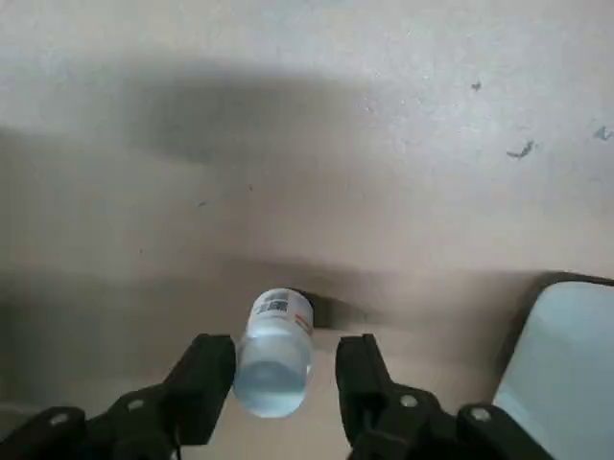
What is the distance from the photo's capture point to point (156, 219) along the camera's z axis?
182mm

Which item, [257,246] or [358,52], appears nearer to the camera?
[358,52]

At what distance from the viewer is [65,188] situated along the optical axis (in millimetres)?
178

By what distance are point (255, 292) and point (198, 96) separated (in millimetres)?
98

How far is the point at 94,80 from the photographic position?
0.532 ft

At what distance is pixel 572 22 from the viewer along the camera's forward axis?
0.491 feet

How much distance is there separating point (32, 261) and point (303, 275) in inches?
5.55

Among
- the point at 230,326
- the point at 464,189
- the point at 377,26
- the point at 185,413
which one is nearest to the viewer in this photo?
the point at 185,413

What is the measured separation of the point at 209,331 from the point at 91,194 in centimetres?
9.1

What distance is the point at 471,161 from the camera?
0.553 feet

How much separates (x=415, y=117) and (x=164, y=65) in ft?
0.366

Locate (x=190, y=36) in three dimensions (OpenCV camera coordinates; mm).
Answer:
(-50, -83, 155)

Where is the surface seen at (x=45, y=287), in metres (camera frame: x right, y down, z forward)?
(-0.140, 0.028, 0.195)

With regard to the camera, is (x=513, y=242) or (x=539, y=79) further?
(x=513, y=242)

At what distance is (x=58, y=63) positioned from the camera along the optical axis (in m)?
0.160

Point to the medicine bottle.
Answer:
[273,359]

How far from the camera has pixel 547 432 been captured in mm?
155

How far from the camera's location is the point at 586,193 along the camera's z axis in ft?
0.562
